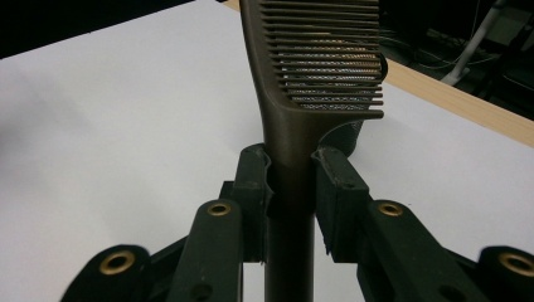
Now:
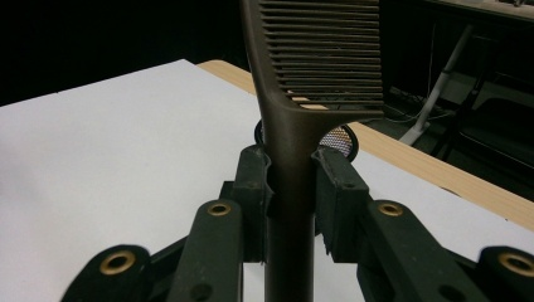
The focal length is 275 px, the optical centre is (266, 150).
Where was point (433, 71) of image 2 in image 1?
[481, 9]
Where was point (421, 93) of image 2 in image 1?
[463, 36]
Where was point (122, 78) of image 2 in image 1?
[150, 17]
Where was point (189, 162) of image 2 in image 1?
[220, 96]
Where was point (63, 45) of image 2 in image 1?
out of view
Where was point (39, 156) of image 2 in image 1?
[84, 90]
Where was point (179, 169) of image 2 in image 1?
[211, 102]
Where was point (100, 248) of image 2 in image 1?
[146, 167]
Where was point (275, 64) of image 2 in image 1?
moved
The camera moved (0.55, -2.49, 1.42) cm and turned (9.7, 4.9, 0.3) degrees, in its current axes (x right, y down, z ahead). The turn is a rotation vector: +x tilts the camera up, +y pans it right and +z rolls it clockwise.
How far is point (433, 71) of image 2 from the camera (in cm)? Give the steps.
In image 1: (481, 9)
Lens distortion: small
With the camera's turn undone = (481, 9) rotated by (-9.7, -4.9, -0.3) degrees = (433, 69)
Shift in y = 69 - 71 = -2 px, too small to triangulate
Depth ~ 159.9 cm
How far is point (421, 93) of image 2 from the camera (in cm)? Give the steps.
In image 1: (463, 36)
Lens distortion: small
With the camera's turn undone = (463, 36) rotated by (-9.7, -4.9, -0.3) degrees = (420, 91)
Shift in y = 91 - 93 = -2 px, too small to triangulate
Depth ~ 175.7 cm
